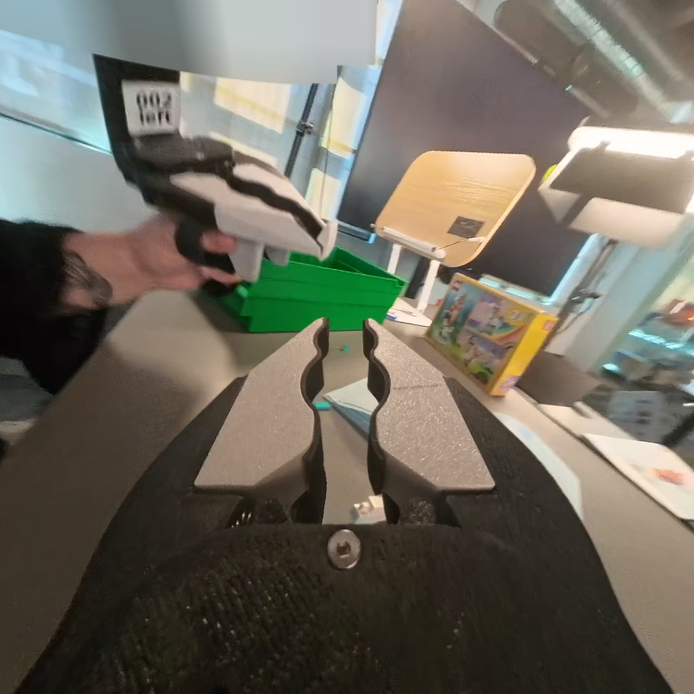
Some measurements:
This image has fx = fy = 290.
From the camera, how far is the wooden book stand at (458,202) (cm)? ~62.5 centimeters
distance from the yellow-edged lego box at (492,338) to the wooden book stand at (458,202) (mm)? ~338 millimeters
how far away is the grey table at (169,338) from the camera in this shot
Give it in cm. ~30.8 centimeters
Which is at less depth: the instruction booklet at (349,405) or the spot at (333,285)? the instruction booklet at (349,405)
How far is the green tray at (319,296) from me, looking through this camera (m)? ~0.408 meters
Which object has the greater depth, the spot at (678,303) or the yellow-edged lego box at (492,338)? the spot at (678,303)
